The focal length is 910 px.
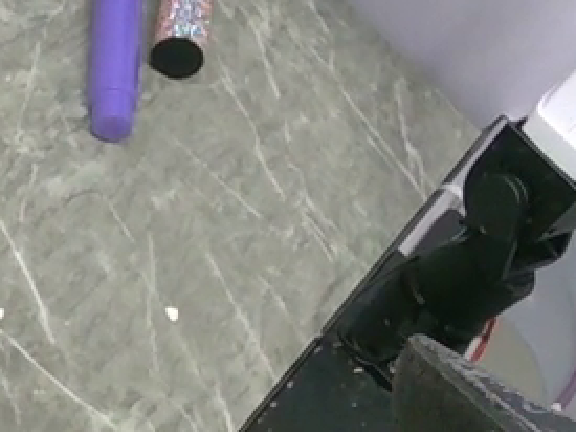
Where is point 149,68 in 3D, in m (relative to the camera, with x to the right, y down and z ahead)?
(-0.099, -0.105, 0.640)

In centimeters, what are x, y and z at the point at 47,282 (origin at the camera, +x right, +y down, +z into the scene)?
(-13.2, 3.6, 48.4)

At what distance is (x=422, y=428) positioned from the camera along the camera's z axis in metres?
0.135

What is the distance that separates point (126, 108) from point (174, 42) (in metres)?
0.085

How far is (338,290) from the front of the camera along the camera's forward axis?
0.617 meters

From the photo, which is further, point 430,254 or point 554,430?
point 430,254

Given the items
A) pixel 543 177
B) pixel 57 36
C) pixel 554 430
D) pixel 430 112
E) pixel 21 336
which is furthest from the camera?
pixel 430 112

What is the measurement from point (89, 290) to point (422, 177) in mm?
348

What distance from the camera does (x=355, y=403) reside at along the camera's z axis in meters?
0.562

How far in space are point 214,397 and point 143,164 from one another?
163 mm

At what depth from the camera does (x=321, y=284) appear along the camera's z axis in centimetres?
61.2

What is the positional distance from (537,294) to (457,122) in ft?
0.594

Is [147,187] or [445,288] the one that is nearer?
[147,187]

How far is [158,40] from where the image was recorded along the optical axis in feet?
2.049

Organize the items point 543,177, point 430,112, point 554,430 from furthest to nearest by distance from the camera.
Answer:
point 430,112 → point 543,177 → point 554,430

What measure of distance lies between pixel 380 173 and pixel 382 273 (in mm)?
104

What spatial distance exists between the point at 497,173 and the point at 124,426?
0.903 feet

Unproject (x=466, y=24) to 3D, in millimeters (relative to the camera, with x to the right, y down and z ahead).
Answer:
(159, -175, 861)

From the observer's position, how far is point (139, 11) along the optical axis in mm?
619

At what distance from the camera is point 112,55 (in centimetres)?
58.2

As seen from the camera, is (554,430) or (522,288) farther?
(522,288)

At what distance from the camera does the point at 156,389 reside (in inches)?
19.08

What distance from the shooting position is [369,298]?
62.1cm
